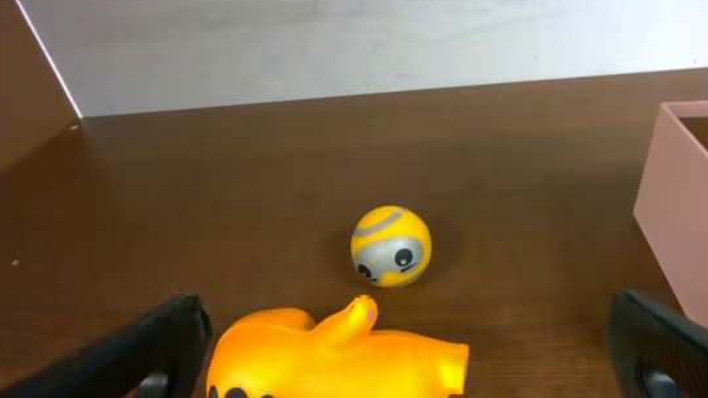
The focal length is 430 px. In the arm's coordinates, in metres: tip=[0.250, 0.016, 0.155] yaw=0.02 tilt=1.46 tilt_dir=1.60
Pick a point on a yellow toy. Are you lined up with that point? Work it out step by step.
Yellow toy: at (282, 359)
Where the gripper would land if lowered vertically: below the picture
Offset right in the picture: about -0.075 m
Offset up in the picture: about 0.066 m
Picture right, in the arm's axes = (cos(yaw), sin(yaw)) = (cos(0.02), sin(0.02)) = (1.000, 0.020)
Picture up, in the arm's axes = (-sin(yaw), cos(yaw)) = (-0.020, 1.000)
Move = offset right * picture right + offset up * picture up = -0.075 * (1.000, 0.020) + 0.066 * (-0.020, 1.000) = (-0.076, 0.065) m
Goal = tip + move = (0.250, 0.016) + (-0.076, 0.065) = (0.174, 0.081) m
Length of the move = sqrt((-0.076)^2 + 0.065^2) = 0.100 m
Lined up (within 0.02 m)? 0.100 >= 0.02, so no
